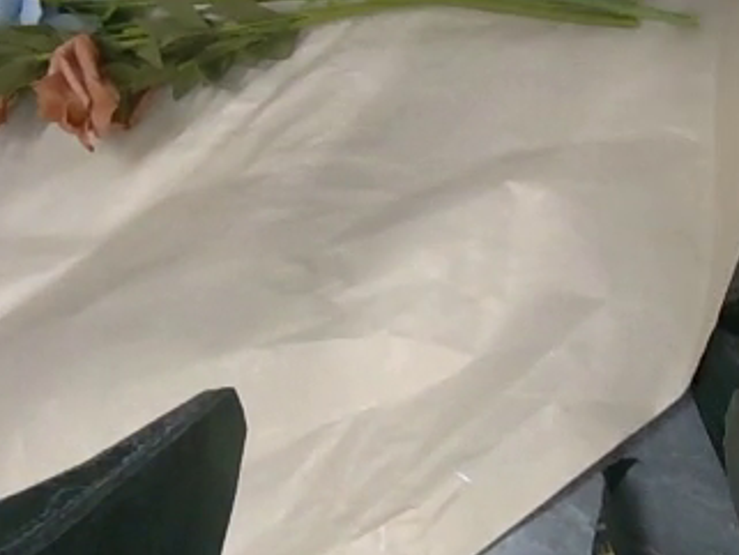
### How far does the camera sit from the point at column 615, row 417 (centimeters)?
I'd say 35.5 centimeters.

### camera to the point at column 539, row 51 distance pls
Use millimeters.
Estimated at 437 millimeters.

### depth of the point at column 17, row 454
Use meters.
It's about 0.486 meters away.

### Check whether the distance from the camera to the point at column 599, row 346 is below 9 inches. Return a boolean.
false

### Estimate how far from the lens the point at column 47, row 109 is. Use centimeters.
About 48.9 centimeters.

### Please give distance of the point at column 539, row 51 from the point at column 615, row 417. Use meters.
~0.188 meters

